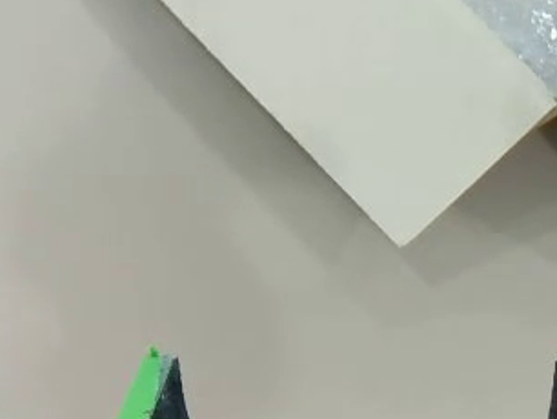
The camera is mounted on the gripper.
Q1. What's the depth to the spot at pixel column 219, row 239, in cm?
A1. About 44.9 centimetres.

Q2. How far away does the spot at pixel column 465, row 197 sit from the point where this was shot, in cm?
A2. About 44.2 centimetres.

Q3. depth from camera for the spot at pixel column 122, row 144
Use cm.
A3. About 45.8 centimetres.

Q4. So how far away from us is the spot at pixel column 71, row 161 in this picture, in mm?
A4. About 460 millimetres.

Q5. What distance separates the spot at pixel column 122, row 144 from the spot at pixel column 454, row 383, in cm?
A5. About 28.4 centimetres.

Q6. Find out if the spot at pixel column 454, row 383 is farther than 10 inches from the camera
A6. Yes.

